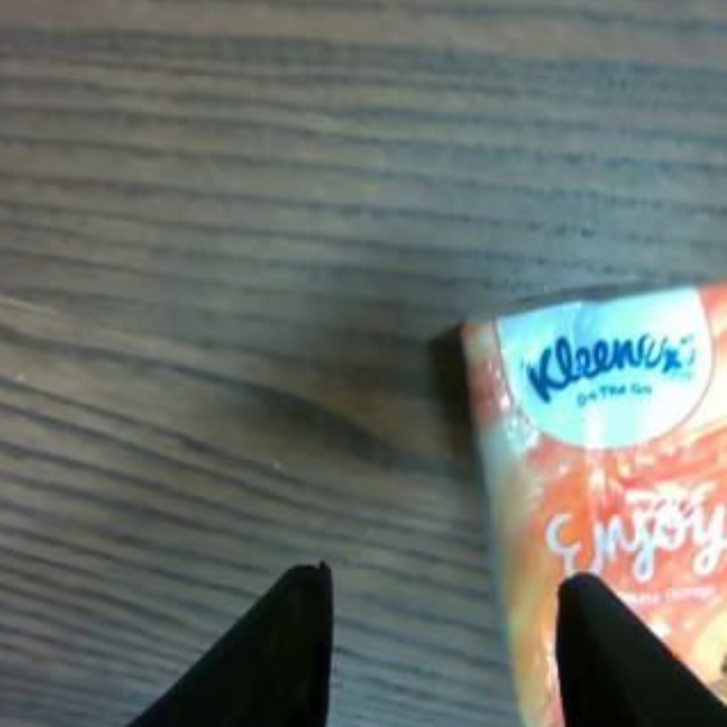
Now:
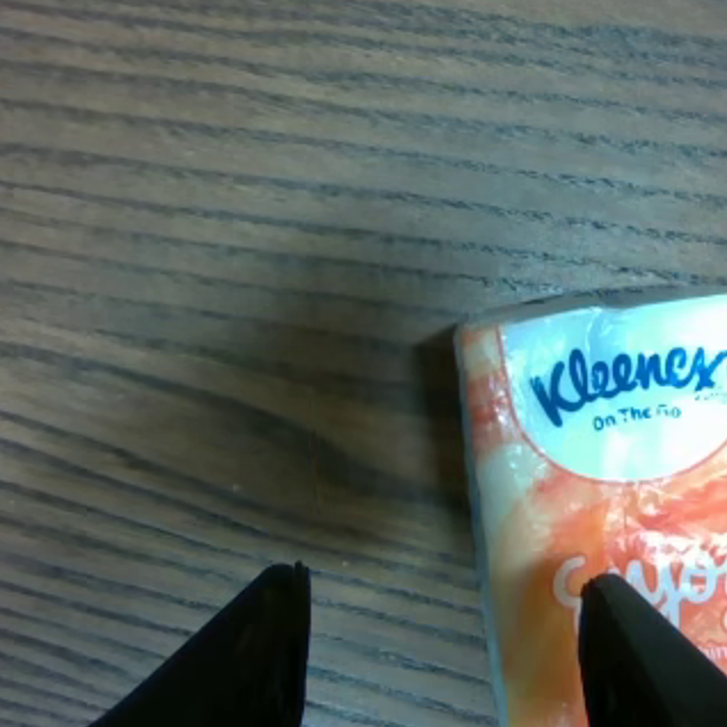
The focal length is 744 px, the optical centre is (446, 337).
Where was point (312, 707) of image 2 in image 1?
[347, 658]
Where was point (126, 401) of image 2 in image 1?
[185, 393]
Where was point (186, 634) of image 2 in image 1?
[238, 591]
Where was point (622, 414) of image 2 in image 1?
[602, 391]
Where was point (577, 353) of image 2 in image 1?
[562, 340]
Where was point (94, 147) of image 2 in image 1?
[154, 179]
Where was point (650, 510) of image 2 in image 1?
[627, 472]
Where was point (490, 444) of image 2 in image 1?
[490, 418]
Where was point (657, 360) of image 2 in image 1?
[630, 344]
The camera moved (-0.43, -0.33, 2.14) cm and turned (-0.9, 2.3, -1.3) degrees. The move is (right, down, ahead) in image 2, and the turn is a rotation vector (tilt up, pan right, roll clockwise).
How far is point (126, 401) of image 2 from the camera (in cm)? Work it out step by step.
Same point in image 1: (185, 393)
Lens distortion: small
Corrected for the turn = (185, 393) rotated by (0.9, -2.3, 1.3) degrees = (150, 376)
Shift in y = 376 - 401 = -25 px
Pixels from centre = 376 - 337 = 39 px
Depth = (focal length * move down - pixels from centre * move ahead) / shift = (744 * (-0.33) - 39 * 2.14) / (-25) = (-245.52 - 83.46) / (-25) = -328.98 / (-25) = 13.2 cm
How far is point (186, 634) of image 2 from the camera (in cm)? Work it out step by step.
Same point in image 1: (238, 591)
Lens distortion: small
Corrected for the turn = (238, 591) rotated by (0.9, -2.3, 1.3) degrees = (201, 576)
Shift in y = 576 - 634 = -58 px
Pixels from centre = 576 - 337 = 239 px
Depth = (focal length * move down - pixels from centre * move ahead) / shift = (744 * (-0.33) - 239 * 2.14) / (-58) = (-245.52 - 511.46) / (-58) = -756.98 / (-58) = 13.1 cm
